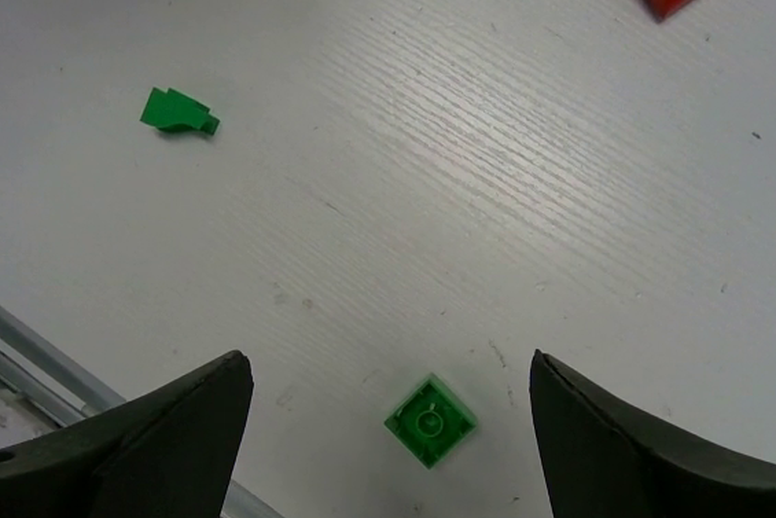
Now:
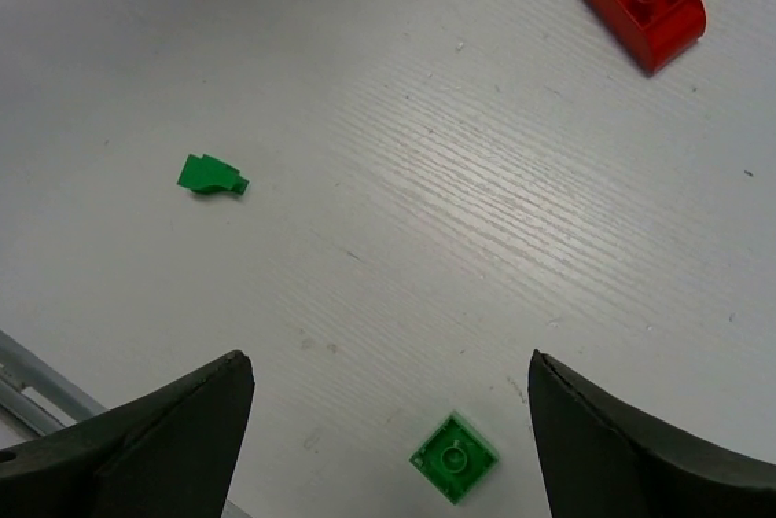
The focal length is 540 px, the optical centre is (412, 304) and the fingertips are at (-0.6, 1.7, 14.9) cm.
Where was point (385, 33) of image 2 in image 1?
out of view
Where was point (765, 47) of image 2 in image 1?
out of view
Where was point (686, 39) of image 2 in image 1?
out of view
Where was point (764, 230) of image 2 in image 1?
[766, 197]
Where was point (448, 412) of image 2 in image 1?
[425, 375]
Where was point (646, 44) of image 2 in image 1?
out of view
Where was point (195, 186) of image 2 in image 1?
[161, 123]
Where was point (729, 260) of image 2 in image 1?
[727, 228]
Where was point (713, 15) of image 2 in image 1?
out of view
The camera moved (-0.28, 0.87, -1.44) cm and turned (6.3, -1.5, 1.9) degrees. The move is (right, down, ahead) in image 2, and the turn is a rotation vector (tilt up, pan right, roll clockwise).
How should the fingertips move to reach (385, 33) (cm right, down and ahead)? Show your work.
In image 1: out of view, so can't triangulate
Depth ≈ 30.3 cm
Right of the camera ≈ -1.5 cm
Down from the camera ≈ -15.4 cm
Offset = (right, down, depth) − fingertips = (-1.5, -15.4, 30.3) − (-0.6, 1.7, 14.9) = (-0.9, -17.1, 15.4) cm
Between the fingers? no
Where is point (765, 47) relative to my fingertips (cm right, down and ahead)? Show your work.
In image 1: out of view, so can't triangulate
Depth ≈ 27.3 cm
Right of the camera ≈ 18.1 cm
Down from the camera ≈ -13.2 cm
Offset = (right, down, depth) − fingertips = (18.1, -13.2, 27.3) − (-0.6, 1.7, 14.9) = (18.7, -14.9, 12.4) cm
Between the fingers? no
